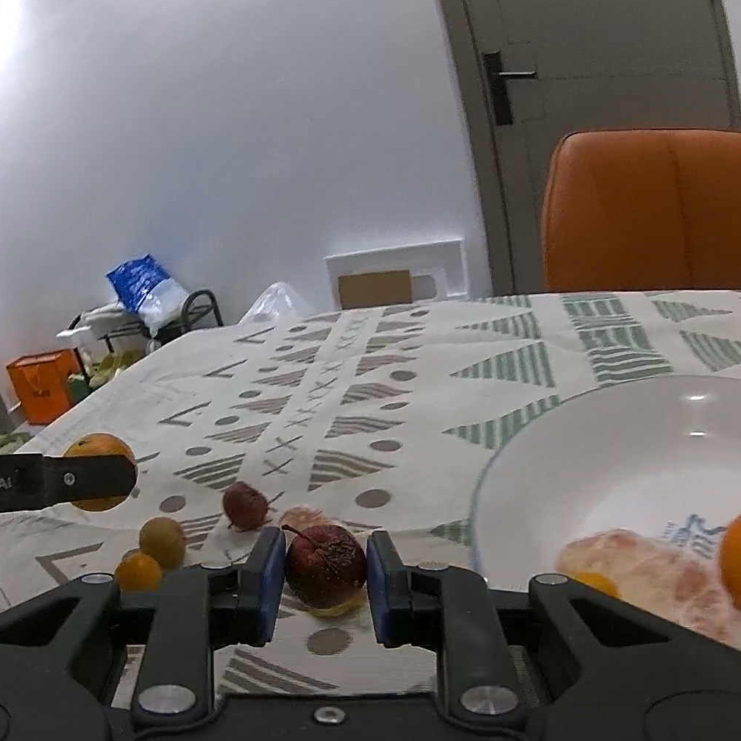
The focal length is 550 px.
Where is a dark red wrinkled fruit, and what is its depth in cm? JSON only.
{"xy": [325, 565], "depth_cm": 11.8}
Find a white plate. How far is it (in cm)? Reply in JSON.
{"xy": [682, 410], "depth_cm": 23.6}
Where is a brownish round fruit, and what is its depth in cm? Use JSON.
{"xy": [160, 536], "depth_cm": 26.4}
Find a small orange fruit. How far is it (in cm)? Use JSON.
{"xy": [137, 572], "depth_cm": 24.5}
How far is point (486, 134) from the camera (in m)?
1.43
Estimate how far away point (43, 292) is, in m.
2.22
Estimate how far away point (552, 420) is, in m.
0.25
